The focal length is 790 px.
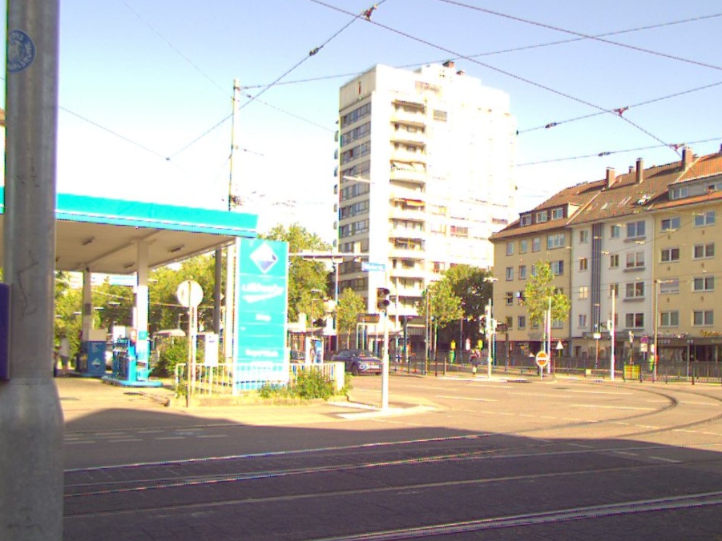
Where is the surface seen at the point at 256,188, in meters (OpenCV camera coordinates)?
(-4.02, -2.99, 30.90)

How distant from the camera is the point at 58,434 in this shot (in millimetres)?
12174

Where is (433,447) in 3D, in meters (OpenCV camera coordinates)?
(0.94, 2.25, 10.22)

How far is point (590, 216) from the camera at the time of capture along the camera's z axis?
78886mm

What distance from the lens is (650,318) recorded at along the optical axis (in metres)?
72.2

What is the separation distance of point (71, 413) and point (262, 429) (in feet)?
15.1

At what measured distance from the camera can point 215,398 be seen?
59.1 feet

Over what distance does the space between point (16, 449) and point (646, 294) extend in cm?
6986

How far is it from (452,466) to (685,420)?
7.91m

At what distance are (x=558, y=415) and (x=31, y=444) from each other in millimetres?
9658

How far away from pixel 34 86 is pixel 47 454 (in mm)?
8679

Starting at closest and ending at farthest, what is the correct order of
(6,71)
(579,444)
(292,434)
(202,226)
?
(6,71) < (579,444) < (292,434) < (202,226)

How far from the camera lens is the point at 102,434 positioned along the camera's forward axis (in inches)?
483

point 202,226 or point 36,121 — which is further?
point 202,226

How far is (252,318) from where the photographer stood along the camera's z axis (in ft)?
64.9

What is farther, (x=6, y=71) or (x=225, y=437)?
(x=225, y=437)

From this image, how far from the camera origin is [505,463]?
900cm

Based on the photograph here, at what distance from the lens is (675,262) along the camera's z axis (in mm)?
70352

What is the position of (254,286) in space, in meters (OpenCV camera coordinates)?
(-2.68, 0.39, 19.88)

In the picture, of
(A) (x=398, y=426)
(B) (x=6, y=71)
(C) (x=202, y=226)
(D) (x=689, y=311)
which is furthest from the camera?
(D) (x=689, y=311)

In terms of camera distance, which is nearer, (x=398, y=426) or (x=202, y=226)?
(x=398, y=426)

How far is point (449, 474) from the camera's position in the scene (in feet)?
26.6

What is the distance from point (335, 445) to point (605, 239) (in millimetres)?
71664
